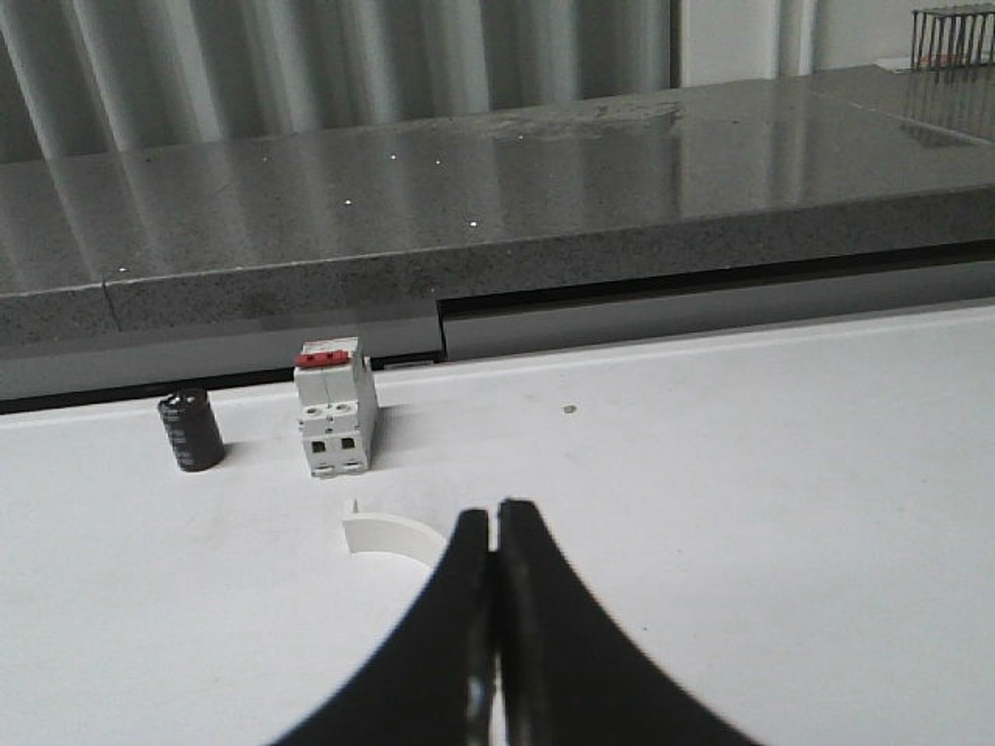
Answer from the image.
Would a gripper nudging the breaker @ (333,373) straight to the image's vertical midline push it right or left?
right
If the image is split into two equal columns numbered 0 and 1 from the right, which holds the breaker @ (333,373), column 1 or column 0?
column 1
